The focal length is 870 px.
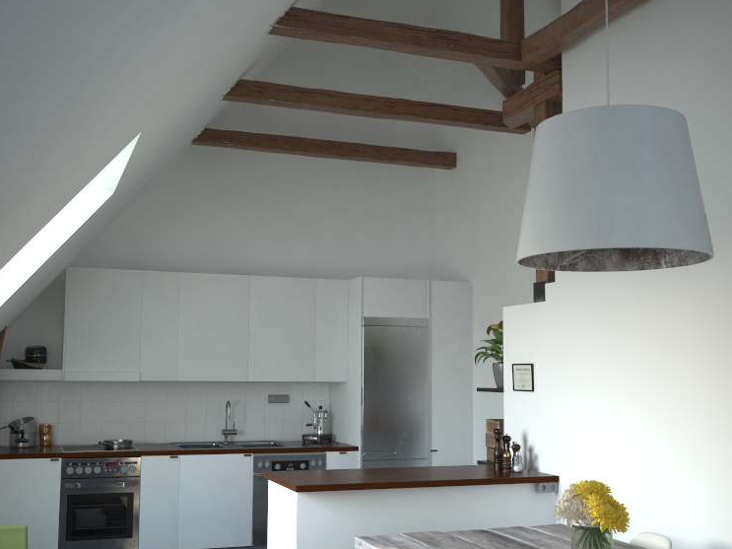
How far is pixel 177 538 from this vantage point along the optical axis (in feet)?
22.2

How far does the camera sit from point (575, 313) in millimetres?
5284

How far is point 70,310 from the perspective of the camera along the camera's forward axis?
6.92 meters

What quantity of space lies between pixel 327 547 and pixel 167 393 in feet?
10.4

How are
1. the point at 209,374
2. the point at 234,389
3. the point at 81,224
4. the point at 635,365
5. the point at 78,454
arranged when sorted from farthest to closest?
the point at 234,389 → the point at 209,374 → the point at 78,454 → the point at 81,224 → the point at 635,365

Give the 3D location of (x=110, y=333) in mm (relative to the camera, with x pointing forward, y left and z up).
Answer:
(7015, 2063, -478)

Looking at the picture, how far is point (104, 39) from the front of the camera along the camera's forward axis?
6.21 ft

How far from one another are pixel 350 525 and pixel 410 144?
4.67 m

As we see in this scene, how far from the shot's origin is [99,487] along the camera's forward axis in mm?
6553

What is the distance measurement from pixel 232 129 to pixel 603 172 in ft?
18.2

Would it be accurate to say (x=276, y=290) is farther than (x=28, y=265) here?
Yes

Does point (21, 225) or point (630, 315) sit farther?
point (630, 315)

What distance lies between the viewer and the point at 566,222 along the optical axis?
3.01 meters

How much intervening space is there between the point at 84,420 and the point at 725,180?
540 centimetres

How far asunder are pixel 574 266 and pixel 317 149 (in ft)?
15.0

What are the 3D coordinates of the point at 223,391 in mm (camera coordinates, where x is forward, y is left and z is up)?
(7753, 1274, -1046)

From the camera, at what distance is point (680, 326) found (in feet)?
14.5

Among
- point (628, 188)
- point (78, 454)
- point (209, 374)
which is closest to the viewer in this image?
point (628, 188)

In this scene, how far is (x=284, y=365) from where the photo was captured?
24.6 feet

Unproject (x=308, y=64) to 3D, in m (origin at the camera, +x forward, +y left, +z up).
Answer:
(8.37, 0.55, 2.00)

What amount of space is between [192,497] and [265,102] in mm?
3105

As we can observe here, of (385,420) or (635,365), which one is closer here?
(635,365)

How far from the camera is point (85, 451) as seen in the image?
21.7ft
